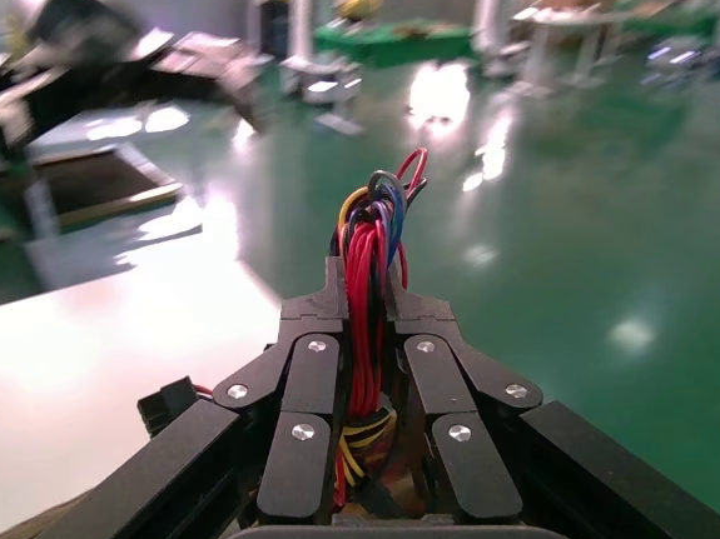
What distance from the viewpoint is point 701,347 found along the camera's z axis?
6.314 ft

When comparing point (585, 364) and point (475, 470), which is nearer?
point (475, 470)

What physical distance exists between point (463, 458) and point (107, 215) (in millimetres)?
1889

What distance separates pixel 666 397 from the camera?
171.7 centimetres

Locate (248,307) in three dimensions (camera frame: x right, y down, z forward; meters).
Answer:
(-0.200, 0.067, 0.967)

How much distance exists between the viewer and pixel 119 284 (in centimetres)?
101.0

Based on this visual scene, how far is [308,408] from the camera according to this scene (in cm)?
9.5

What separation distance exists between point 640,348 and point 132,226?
1.79m

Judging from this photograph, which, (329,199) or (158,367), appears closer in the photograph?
(158,367)

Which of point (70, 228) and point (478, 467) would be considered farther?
point (70, 228)

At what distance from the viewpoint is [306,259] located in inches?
91.05

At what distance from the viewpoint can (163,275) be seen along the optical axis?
40.95 inches

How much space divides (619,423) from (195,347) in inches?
50.66

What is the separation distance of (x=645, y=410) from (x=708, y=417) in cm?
17.4

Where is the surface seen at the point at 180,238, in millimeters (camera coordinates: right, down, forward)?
(-638, -111, 1907)

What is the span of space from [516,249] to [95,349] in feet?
6.39

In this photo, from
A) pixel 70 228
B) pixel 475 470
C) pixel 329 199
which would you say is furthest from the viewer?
pixel 329 199

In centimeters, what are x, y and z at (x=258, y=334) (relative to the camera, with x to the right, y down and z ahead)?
(-17.1, 10.9, 90.8)

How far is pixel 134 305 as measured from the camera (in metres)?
0.96

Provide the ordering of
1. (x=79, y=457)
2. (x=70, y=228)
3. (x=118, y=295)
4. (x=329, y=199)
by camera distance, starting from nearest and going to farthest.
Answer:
1. (x=79, y=457)
2. (x=118, y=295)
3. (x=70, y=228)
4. (x=329, y=199)

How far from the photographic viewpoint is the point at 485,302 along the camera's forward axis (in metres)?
2.10

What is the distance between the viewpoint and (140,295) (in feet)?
3.23

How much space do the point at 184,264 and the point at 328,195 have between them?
5.933ft
